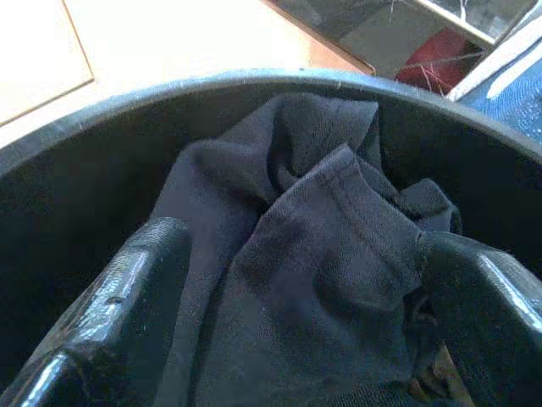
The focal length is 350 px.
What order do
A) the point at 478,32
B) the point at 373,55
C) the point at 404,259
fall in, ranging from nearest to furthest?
the point at 404,259 → the point at 478,32 → the point at 373,55

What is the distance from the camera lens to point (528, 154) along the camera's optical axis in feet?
0.470

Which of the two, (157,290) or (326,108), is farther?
(326,108)

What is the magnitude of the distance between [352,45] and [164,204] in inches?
14.44

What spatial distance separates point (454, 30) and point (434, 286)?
0.321m

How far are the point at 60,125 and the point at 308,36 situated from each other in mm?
389

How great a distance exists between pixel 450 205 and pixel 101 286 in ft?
0.406

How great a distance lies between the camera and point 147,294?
6.7 cm

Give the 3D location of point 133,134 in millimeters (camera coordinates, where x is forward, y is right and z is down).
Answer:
(134, -56, -26)

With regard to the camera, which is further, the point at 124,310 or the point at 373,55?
the point at 373,55

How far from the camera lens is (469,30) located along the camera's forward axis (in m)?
0.316

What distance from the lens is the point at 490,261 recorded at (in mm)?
74

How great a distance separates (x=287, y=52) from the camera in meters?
0.483

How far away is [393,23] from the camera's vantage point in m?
0.361

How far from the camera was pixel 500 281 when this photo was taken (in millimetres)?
69

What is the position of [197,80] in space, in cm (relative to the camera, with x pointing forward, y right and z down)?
(13.3, -3.0, -4.6)

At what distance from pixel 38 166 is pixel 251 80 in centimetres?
8.2

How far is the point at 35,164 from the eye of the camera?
115 millimetres

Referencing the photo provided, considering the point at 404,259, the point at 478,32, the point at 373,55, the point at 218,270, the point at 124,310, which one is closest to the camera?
the point at 124,310

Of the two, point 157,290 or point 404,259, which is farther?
point 404,259

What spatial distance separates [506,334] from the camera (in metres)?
0.065

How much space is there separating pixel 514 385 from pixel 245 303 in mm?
81

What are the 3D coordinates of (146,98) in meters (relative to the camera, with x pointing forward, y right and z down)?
(0.132, -0.050, -0.039)
